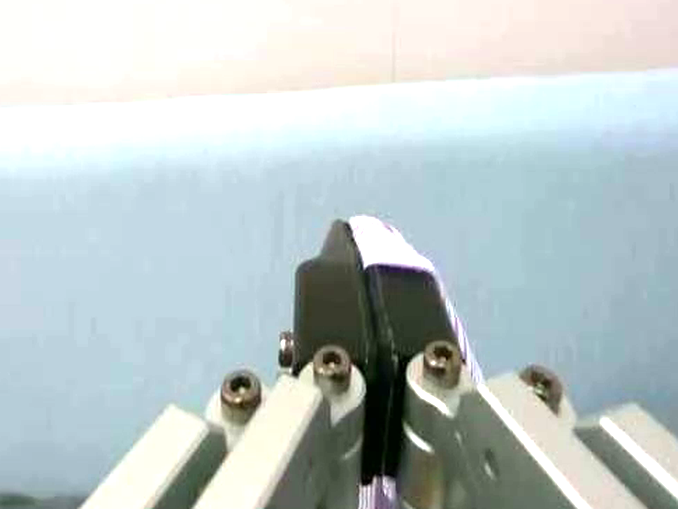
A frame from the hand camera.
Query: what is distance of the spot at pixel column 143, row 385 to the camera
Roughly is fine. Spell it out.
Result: fifty-five centimetres
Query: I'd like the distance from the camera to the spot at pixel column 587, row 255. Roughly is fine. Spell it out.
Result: fifty-one centimetres
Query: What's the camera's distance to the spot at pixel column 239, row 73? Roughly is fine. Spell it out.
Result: fifty-six centimetres
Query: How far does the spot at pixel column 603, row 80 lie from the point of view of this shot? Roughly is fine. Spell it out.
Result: forty-nine centimetres
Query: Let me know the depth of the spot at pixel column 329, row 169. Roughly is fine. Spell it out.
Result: forty-seven centimetres
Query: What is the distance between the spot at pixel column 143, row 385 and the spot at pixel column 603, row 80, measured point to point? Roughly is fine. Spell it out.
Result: fifty-eight centimetres
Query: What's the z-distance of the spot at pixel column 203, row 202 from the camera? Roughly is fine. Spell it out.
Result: forty-eight centimetres
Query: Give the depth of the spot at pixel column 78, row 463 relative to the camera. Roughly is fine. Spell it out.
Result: fifty-nine centimetres
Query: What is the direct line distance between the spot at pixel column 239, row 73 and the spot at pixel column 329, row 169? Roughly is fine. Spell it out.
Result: eighteen centimetres
